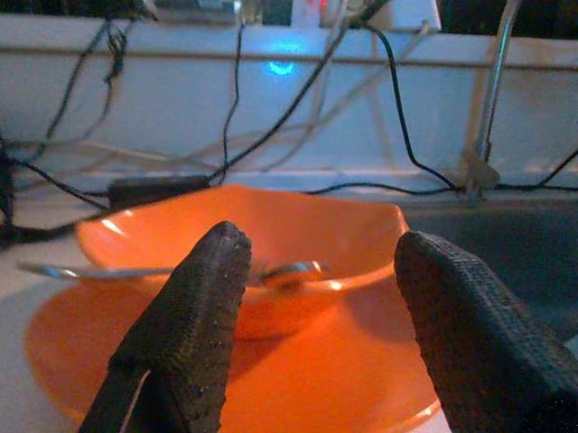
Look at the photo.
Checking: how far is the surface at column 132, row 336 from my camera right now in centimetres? around 6.3 cm
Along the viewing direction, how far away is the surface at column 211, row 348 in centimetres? around 6.6 cm
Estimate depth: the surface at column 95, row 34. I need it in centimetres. around 47.7 cm
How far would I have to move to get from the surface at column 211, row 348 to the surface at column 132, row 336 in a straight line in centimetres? around 1.4 cm
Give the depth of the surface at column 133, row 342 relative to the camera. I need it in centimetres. around 6.2 cm
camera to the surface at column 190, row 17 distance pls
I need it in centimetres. around 47.2 cm
